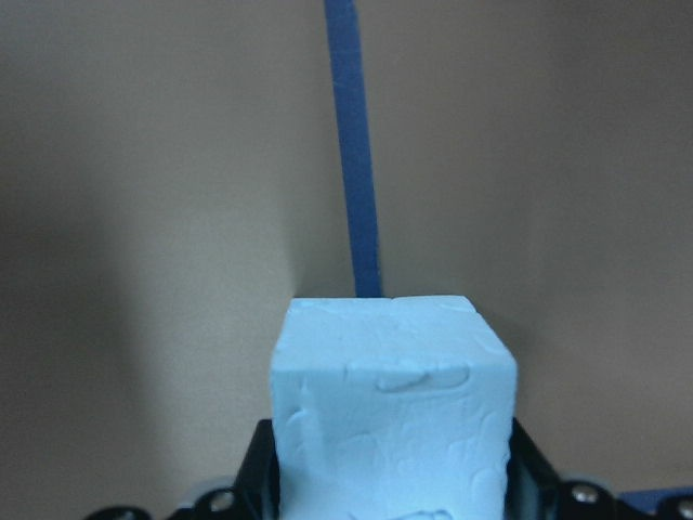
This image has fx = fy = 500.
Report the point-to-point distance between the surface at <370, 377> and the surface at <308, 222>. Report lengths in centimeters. Somewhere around 6.9 centimetres.
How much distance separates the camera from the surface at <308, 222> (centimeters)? The depth is 17.2 centimetres.
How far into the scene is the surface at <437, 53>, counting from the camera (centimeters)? 15.9 centimetres, roughly.
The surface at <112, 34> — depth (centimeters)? The surface at <112, 34> sits about 16.0 centimetres away.
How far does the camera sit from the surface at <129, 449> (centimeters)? About 19.3 centimetres from the camera.
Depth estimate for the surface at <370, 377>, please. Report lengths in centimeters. 12.0 centimetres, roughly.
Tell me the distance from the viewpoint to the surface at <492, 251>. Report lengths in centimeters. I'd say 17.2 centimetres.
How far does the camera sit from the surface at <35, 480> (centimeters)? Looks like 19.7 centimetres.
